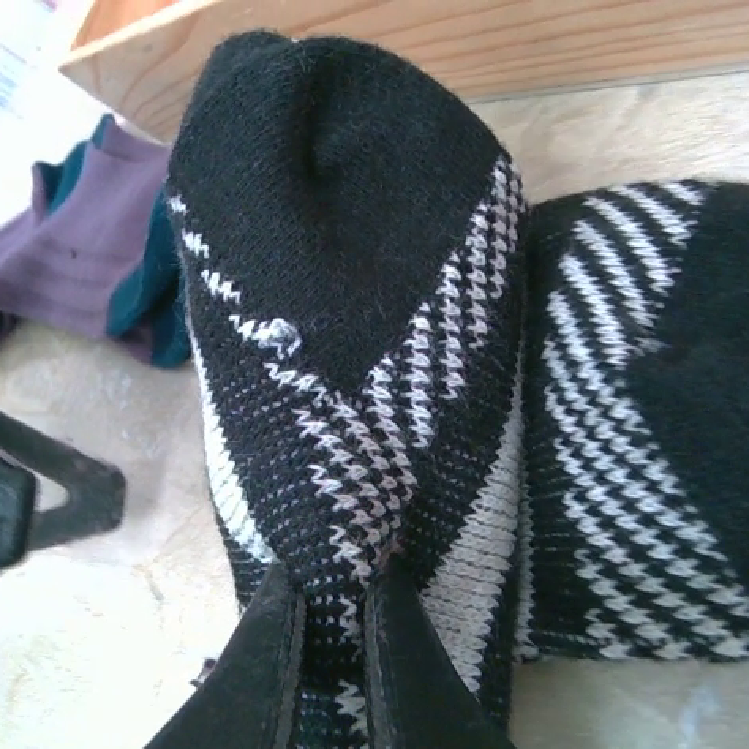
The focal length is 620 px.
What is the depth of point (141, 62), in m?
0.208
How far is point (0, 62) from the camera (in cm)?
54.8
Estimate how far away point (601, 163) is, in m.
0.125
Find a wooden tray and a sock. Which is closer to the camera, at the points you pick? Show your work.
Wooden tray: pixel (138, 54), depth ≈ 20.3 cm
Sock: pixel (346, 204), depth ≈ 9.1 cm
Comparison: 9.1 < 20.3
Answer: sock
